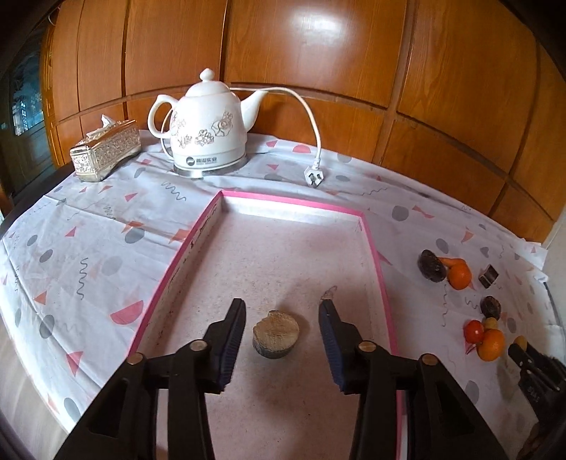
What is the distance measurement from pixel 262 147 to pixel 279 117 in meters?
0.082

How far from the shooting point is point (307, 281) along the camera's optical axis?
21.0 cm

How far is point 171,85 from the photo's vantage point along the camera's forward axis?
1.321 ft

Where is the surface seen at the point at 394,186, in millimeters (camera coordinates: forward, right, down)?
(405, 242, -128)

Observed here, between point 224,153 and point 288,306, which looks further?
point 224,153

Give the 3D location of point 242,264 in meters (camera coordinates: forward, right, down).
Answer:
(0.217, -0.039, 0.018)

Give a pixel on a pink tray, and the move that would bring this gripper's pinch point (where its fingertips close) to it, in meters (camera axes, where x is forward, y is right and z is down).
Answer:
(368, 241), offset (0.095, 0.096, -0.041)

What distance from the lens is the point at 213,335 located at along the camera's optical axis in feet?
0.276

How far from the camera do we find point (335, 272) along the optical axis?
222 millimetres

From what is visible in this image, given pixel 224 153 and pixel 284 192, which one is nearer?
pixel 284 192

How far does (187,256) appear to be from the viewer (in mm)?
199

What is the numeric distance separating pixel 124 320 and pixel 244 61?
20.37 inches

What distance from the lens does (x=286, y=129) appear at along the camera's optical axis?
436 mm

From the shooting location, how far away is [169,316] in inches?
6.50

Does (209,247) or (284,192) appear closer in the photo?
(209,247)

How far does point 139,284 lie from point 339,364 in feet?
0.665

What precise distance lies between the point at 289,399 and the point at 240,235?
18.0 centimetres

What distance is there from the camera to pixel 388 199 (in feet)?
1.183
